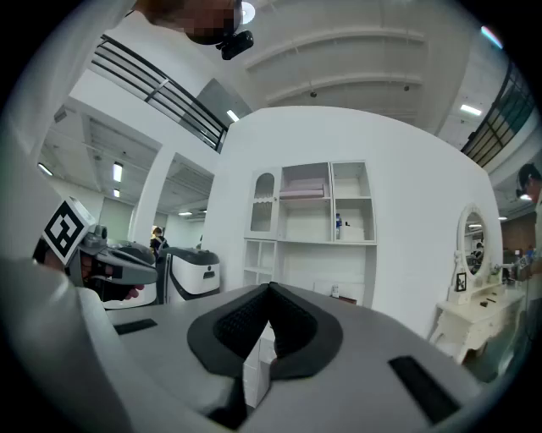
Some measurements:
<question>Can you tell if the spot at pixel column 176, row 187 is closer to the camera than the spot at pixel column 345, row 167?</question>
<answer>No</answer>
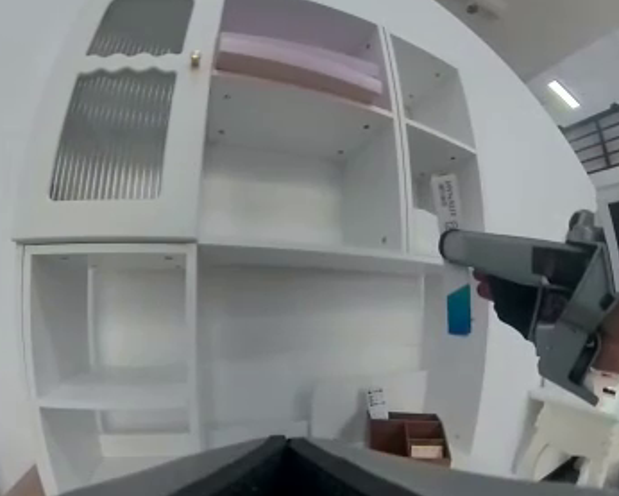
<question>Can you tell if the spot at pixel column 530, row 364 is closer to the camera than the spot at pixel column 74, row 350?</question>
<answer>No</answer>
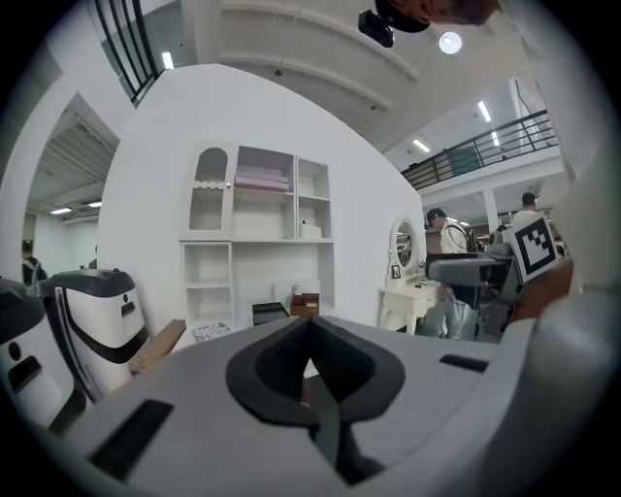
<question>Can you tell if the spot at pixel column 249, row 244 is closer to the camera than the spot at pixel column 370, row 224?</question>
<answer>Yes</answer>
